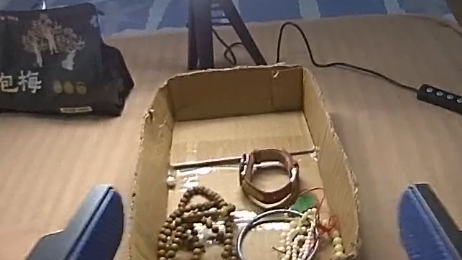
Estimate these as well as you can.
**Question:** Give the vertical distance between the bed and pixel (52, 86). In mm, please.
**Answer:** 46 mm

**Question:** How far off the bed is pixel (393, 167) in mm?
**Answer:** 0 mm

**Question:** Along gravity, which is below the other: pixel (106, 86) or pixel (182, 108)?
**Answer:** pixel (182, 108)

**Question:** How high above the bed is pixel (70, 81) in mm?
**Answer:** 54 mm

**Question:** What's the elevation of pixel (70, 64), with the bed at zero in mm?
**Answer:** 75 mm

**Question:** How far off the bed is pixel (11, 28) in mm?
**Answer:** 124 mm

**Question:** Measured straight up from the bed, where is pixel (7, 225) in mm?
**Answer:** 0 mm

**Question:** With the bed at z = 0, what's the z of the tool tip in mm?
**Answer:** 227 mm

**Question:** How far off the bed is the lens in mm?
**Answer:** 327 mm

